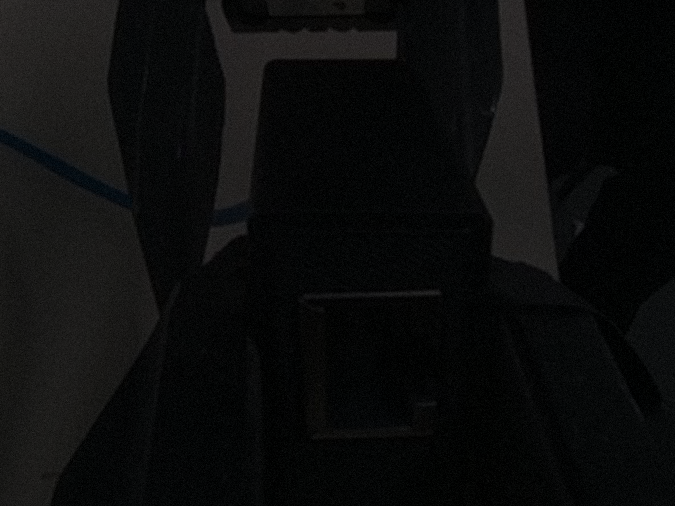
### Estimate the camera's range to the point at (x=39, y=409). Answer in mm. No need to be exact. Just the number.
246

